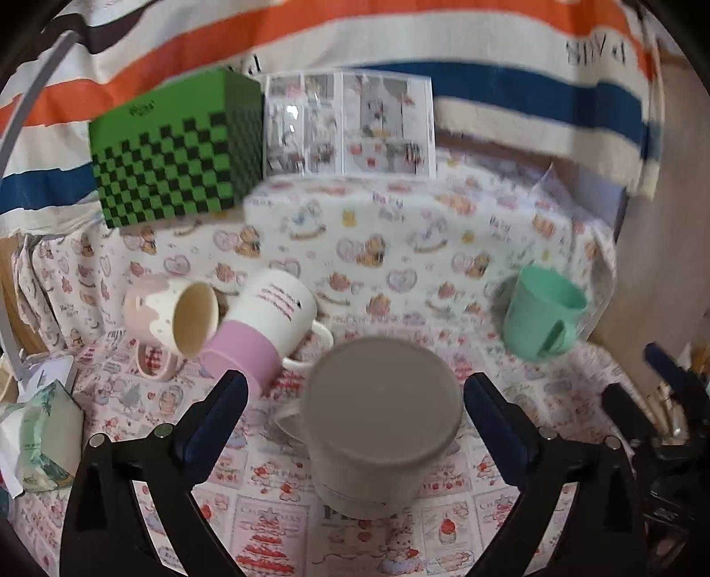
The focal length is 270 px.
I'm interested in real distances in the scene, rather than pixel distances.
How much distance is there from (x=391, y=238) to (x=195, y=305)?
214mm

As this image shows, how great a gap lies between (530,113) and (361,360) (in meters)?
0.34

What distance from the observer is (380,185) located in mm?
281

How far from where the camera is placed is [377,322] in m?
0.32

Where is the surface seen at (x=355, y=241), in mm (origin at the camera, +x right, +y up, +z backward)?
(2, 56, -275)

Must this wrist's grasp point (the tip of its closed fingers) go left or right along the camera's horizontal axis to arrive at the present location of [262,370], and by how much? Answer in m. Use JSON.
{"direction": "left", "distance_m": 0.073}

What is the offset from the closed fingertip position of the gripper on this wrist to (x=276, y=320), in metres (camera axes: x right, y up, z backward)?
(-0.065, 0.014, -0.095)

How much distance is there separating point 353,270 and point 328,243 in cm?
4.2

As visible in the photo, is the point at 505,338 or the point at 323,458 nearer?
the point at 323,458

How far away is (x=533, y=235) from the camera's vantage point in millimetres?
276

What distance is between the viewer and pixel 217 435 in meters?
0.08

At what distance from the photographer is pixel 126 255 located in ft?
0.82

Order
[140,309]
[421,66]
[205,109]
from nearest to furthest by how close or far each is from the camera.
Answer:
[205,109] → [140,309] → [421,66]

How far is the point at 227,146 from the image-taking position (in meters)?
0.19

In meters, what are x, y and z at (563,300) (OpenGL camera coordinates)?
(0.257, -0.005, -0.262)

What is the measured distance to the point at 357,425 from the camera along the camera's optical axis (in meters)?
0.10

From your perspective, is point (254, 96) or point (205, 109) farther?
point (254, 96)

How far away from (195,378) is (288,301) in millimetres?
129

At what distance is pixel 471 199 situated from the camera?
0.27 m

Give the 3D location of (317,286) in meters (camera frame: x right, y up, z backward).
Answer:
(-0.040, 0.012, -0.304)

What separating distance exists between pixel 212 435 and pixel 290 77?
0.39 m

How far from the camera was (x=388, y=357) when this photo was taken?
13.2 centimetres

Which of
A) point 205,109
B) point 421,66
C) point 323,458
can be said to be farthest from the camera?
point 421,66

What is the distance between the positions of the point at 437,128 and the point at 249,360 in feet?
1.20

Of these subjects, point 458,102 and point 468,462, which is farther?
point 458,102

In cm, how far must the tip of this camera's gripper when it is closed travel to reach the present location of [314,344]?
16.5

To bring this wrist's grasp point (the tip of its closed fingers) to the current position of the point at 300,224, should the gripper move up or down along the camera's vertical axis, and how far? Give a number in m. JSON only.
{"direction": "up", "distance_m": 0.106}
